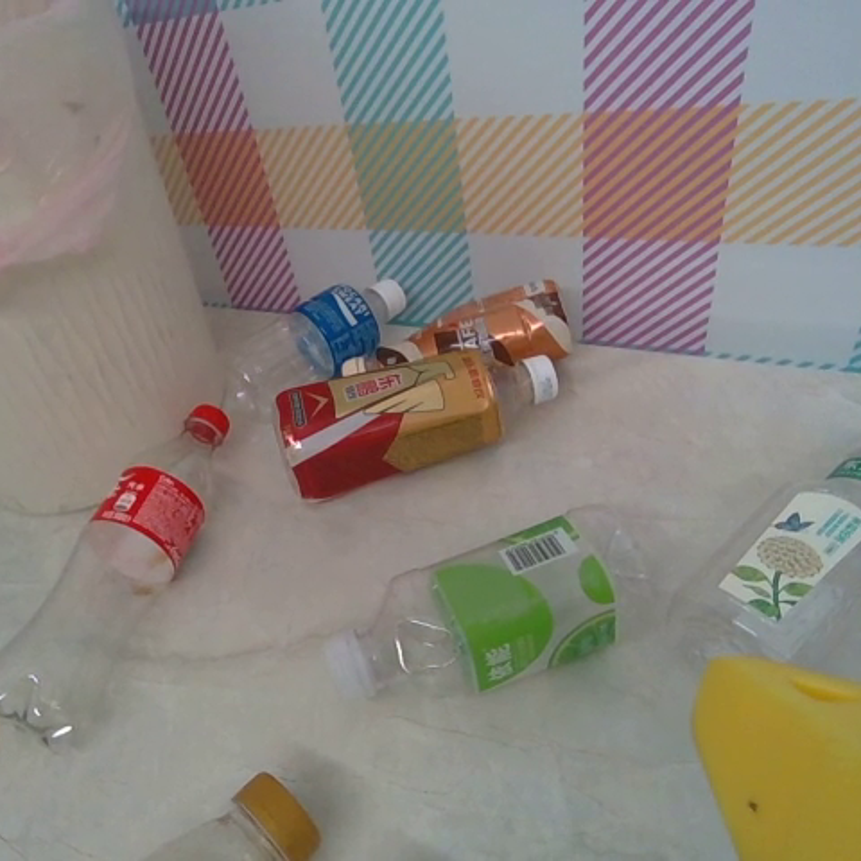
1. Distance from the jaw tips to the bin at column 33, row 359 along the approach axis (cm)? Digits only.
33.7
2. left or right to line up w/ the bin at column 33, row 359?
left
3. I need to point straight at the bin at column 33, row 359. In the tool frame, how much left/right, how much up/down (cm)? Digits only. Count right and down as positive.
-18.4, 7.7
